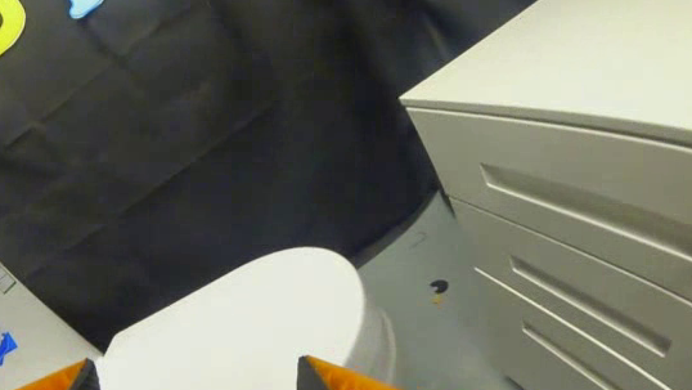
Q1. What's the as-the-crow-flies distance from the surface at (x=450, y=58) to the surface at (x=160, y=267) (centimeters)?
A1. 99.9 cm

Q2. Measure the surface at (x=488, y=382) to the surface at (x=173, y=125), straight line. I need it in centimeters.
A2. 97.6 cm

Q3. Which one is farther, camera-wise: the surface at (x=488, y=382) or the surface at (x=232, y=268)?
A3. The surface at (x=232, y=268)

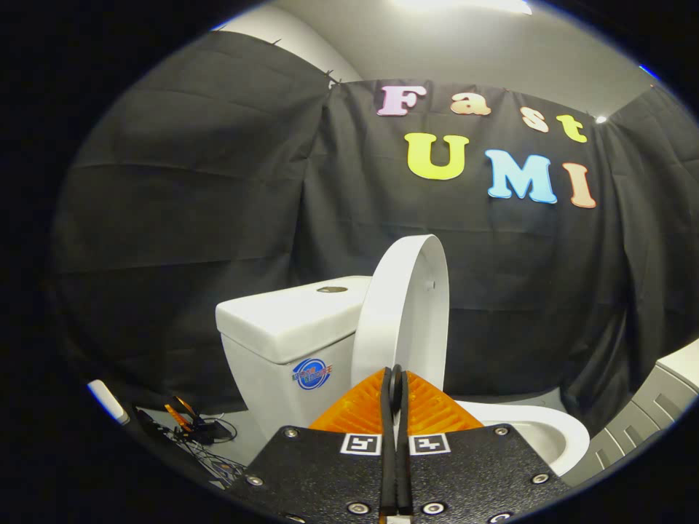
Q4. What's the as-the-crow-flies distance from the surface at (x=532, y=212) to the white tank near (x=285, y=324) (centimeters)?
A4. 108.0 cm

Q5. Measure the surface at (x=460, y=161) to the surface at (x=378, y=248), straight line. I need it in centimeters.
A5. 60.0 cm

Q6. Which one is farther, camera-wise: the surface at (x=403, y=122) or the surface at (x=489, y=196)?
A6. The surface at (x=403, y=122)

